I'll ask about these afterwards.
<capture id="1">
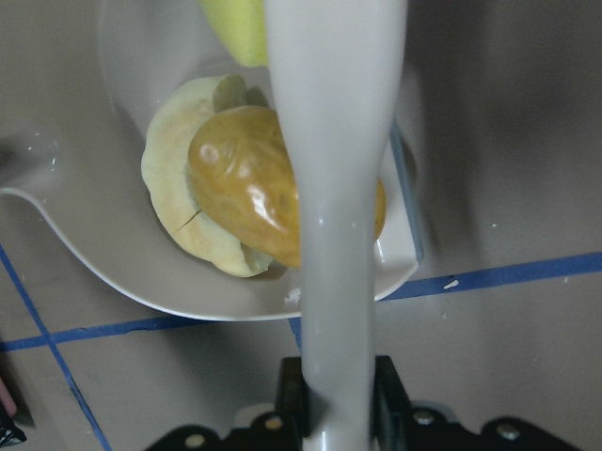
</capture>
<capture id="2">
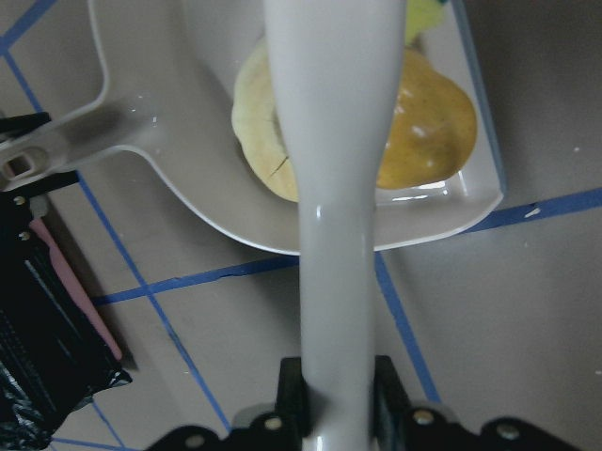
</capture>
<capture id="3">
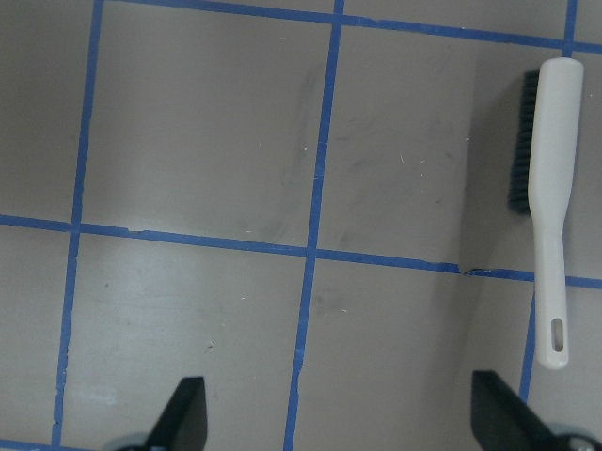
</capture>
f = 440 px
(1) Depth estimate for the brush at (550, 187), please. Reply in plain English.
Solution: The depth of the brush at (550, 187) is 0.396m.
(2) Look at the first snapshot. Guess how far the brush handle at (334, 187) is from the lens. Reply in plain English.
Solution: The camera sees the brush handle at (334, 187) at a depth of 0.134m.
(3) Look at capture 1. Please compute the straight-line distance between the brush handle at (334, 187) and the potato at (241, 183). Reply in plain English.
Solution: From the brush handle at (334, 187) to the potato at (241, 183) it is 0.061m.
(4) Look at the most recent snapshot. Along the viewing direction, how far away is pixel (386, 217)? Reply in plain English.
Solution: The camera sees pixel (386, 217) at a depth of 0.448m.
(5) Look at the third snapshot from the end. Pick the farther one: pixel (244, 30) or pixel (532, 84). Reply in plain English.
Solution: Between pixel (244, 30) and pixel (532, 84), the greater distance from the camera belongs to pixel (532, 84).
